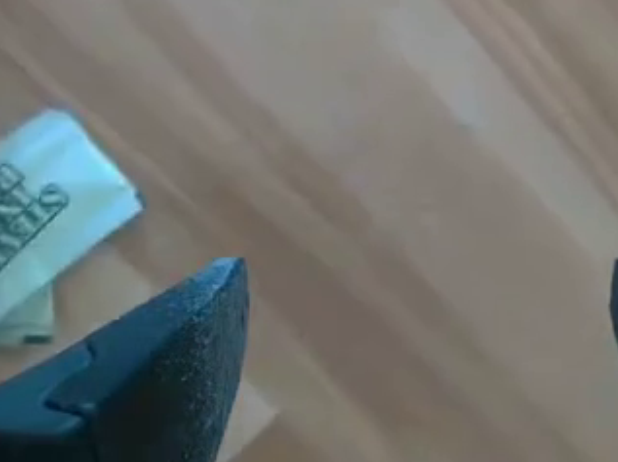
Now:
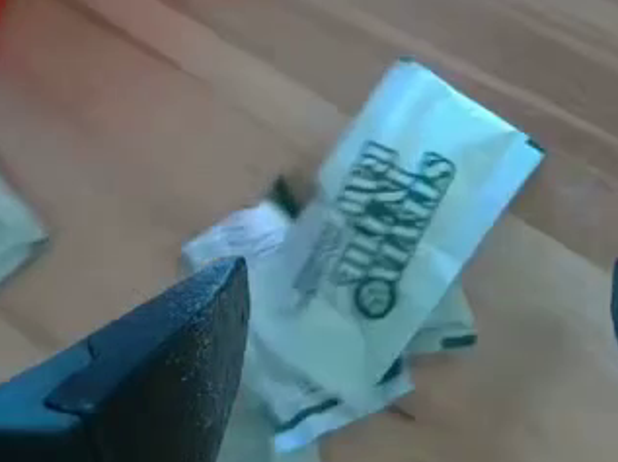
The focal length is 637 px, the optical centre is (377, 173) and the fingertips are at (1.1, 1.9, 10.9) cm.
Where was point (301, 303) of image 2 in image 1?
out of view
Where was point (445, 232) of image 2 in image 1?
[46, 248]
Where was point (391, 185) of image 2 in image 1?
[11, 201]
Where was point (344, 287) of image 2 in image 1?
out of view
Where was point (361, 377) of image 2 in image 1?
out of view
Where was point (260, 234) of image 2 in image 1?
out of view
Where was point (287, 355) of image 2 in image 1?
out of view
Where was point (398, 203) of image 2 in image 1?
[13, 217]
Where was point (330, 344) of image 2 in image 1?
out of view
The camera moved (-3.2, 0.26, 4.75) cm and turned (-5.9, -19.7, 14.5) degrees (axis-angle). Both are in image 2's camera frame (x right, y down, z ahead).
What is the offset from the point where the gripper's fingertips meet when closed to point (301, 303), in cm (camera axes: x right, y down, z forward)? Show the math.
Match in image 1: out of view, so can't triangulate
Depth by eye ≈ 12.2 cm
Right of the camera = (x - centre x) · depth / focal length = (301 - 377) · 12.2 / 637 = -1.5 cm
Down from the camera = (y - centre y) · depth / focal length = (303 - 173) · 12.2 / 637 = 2.5 cm
Offset = (right, down, depth) - fingertips = (-1.5, 2.5, 12.2) - (1.1, 1.9, 10.9) = (-2.6, 0.6, 1.3) cm
Between the fingers? maybe
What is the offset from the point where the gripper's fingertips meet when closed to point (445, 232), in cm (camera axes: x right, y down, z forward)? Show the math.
Match in image 1: (46, 248)
Lens distortion: small
With the camera's turn undone = (46, 248) rotated by (5.9, 19.7, -14.5) degrees = (308, 224)
Shift in x = 308 - 445 = -137 px
Pixels from centre = 308 - 377 = -69 px
Depth = (focal length · move right - pixels from centre · move ahead) / shift = (637 · (-3.2) - (-69) · 4.75) / (-137) = (-2038.4 - (-327.75)) / (-137) = -1710.65 / (-137) = 12.5 cm
Right of the camera = (x - centre x) · depth / focal length = (445 - 377) · 12.5 / 637 = 1.3 cm
Down from the camera = (y - centre y) · depth / focal length = (232 - 173) · 12.5 / 637 = 1.2 cm
Offset = (right, down, depth) - fingertips = (1.3, 1.2, 12.5) - (1.1, 1.9, 10.9) = (0.2, -0.7, 1.6) cm
Between the fingers? no
